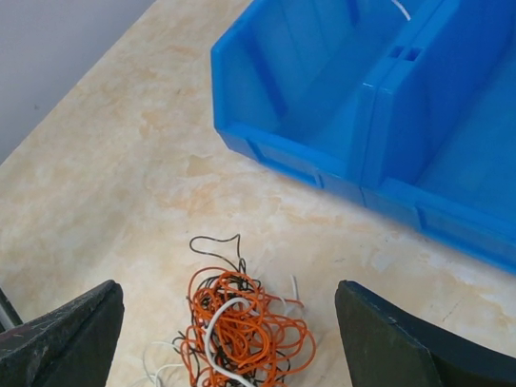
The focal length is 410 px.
**Quick one: fingertip distance to the blue bin located at x=489, y=127, in meters? Round it. Just the number.**
0.28

